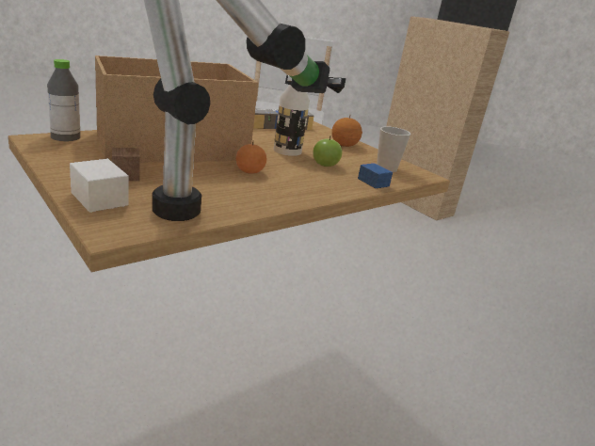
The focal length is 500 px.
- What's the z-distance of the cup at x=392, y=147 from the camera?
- Approx. 3.6 feet.
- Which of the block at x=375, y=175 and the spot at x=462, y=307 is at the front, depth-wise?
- The block at x=375, y=175.
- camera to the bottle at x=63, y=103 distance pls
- Approx. 3.2 feet.
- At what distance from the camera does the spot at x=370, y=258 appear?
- Approx. 7.7 feet.
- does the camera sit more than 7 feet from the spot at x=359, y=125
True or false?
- False.
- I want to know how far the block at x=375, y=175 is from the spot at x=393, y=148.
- Approx. 0.4 feet.
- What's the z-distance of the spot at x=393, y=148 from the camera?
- Approx. 3.6 feet.
